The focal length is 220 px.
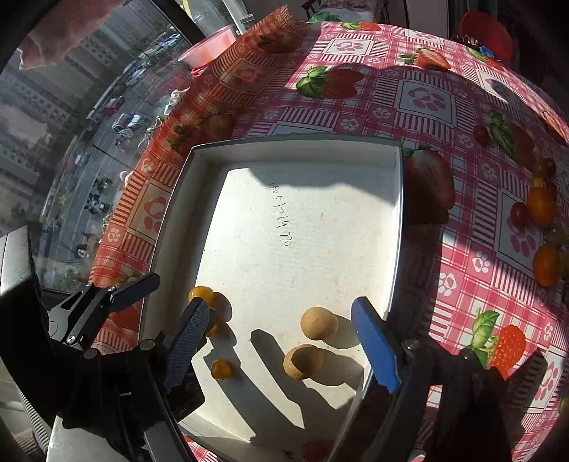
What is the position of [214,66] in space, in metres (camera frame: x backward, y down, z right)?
(-0.226, -0.250, -0.092)

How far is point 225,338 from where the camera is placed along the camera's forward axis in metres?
0.178

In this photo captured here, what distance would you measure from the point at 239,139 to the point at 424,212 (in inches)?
7.00

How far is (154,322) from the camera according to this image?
7.77 inches

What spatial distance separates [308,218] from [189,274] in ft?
0.429

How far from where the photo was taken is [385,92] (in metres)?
0.188

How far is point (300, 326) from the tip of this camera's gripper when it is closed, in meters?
0.029

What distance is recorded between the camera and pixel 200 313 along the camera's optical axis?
0.340ft

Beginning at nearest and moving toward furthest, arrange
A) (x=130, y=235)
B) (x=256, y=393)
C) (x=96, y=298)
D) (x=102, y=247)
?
(x=96, y=298) → (x=256, y=393) → (x=102, y=247) → (x=130, y=235)

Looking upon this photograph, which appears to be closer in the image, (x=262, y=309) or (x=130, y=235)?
(x=262, y=309)

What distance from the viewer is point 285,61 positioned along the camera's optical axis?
26.3 centimetres

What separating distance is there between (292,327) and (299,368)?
3.5cm

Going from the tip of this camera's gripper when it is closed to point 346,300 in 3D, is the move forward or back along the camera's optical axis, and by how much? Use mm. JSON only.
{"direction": "forward", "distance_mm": 23}

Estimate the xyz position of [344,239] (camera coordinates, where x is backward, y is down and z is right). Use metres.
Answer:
(-0.164, -0.002, 0.051)

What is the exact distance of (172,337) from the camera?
7.8cm

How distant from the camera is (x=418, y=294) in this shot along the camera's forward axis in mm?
136

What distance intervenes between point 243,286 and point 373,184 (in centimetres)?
14.1

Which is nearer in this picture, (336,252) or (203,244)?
(336,252)

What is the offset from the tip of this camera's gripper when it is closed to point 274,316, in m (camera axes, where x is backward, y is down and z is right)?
(-0.039, 0.022, -0.005)

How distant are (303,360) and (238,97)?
1.063ft

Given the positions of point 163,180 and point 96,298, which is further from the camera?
point 163,180

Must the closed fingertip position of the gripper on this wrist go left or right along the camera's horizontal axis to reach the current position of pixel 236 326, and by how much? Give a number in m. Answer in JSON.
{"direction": "left", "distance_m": 0.038}

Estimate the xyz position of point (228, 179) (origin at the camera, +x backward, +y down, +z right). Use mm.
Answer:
(-220, -66, -53)

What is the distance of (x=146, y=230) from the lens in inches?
9.35

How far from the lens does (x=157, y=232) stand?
241 mm

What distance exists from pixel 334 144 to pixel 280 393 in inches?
8.23

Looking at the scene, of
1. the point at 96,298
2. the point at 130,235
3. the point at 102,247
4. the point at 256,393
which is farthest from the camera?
the point at 130,235
